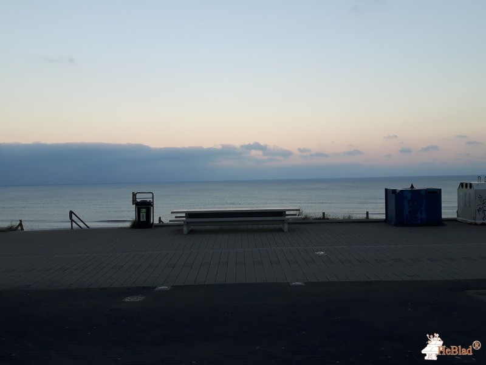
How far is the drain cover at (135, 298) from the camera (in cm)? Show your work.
Endpoints: (122, 300), (145, 298)
Real size ~ 30.9 cm
Apparent size = sqrt((145 - 122)**2 + (300 - 298)**2) = 23 px
Focal length ~ 500 px
Distance = focal length * real size / apparent size = 500 * 30.9 / 23 = 671.7 cm
